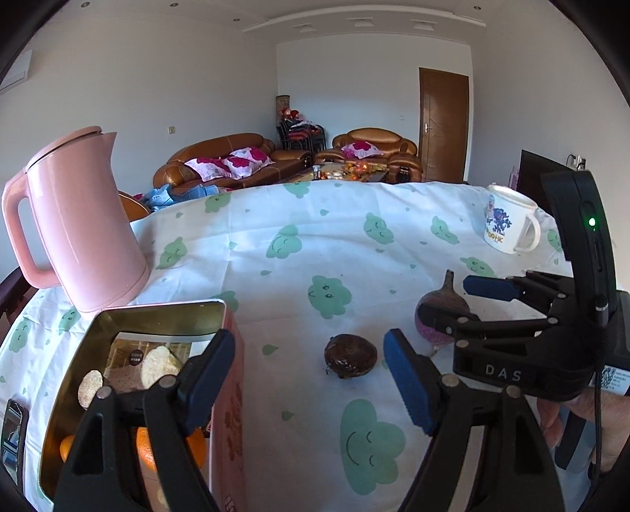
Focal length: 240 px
How do pixel 300,397 and pixel 124,255 compare, which is closer to the camera? Tell me briefly.
Pixel 300,397 is closer to the camera.
camera to pixel 217,266 distance pls
Tell me briefly.
300 mm, roughly.
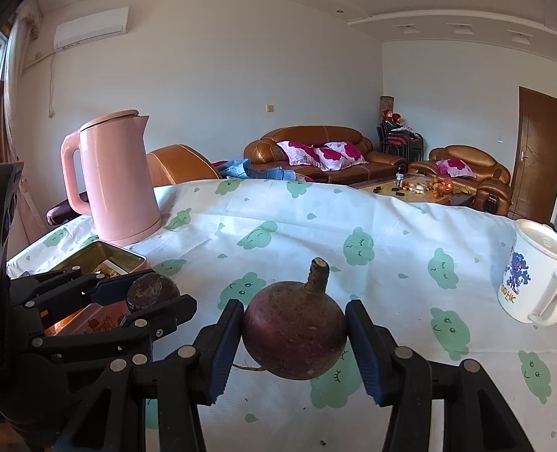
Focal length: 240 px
How do pixel 413,321 and pixel 441,421 compare, which is closer to the camera? Tell me briefly.
Pixel 441,421 is closer to the camera.
camera to pixel 280,211 distance pls
Tell me briefly.
381 mm, roughly.
